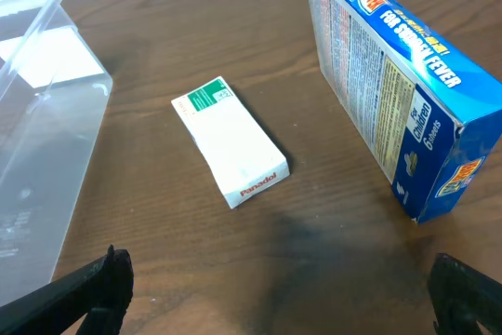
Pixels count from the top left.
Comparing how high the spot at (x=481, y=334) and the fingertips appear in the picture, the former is lower.
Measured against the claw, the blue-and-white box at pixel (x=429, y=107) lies right.
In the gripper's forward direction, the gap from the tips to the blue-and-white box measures 5.4 cm.
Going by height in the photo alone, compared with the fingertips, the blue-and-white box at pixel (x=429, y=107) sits higher.
